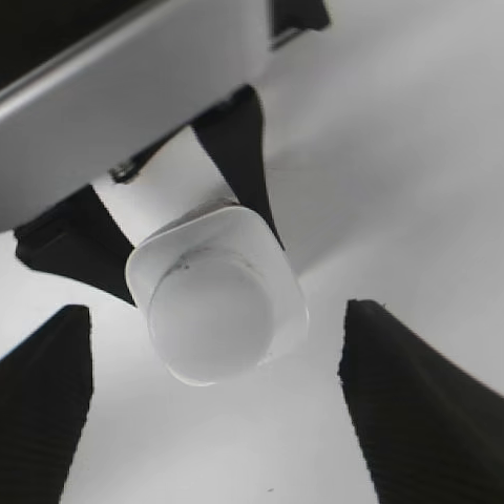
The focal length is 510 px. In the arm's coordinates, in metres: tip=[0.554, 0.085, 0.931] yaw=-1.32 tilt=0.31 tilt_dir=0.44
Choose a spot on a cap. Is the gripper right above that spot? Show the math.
Cap: at (208, 320)
Spot straight below the gripper: (225, 301)
Gap right in the image ≈ -0.006 m
Gap up in the image ≈ -0.006 m
Image right, in the arm's axes = (cos(yaw), sin(yaw)) = (cos(-1.32), sin(-1.32)) = (0.248, -0.969)
Image up, in the arm's axes = (-sin(yaw), cos(yaw)) = (0.969, 0.248)
Move = gap right * image right + gap up * image up = -0.006 * (0.248, -0.969) + (-0.006) * (0.969, 0.248) = (-0.007, 0.004) m
Goal = tip + move = (0.554, 0.085) + (-0.007, 0.004) = (0.547, 0.089) m
Length of the move = sqrt((-0.007)^2 + 0.004^2) = 0.008 m
Lined up (within 0.02 m)? 0.008 < 0.02, so yes
